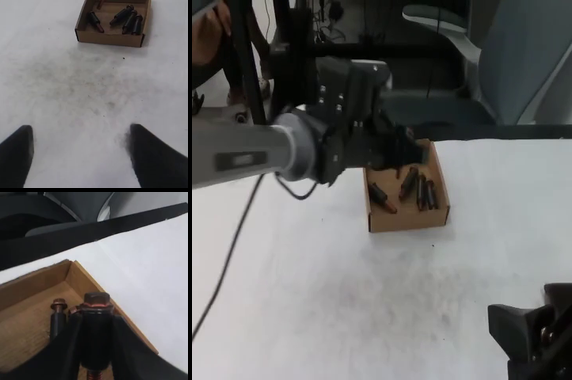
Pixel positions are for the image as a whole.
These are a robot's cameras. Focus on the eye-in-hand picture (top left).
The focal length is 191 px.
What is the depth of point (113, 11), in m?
0.51
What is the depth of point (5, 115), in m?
0.39
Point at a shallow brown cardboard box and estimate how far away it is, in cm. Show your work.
Pixel: (110, 39)
Edge pixels: (78, 17), (147, 24)
Size in pixels = √((147 - 78)² + (24 - 17)²) = 69 px
Actual size ≈ 15.6 cm
Depth = focal length × actual size / size in pixels = 191 × 15.6 / 69 = 43.2 cm
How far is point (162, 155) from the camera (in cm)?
8.2
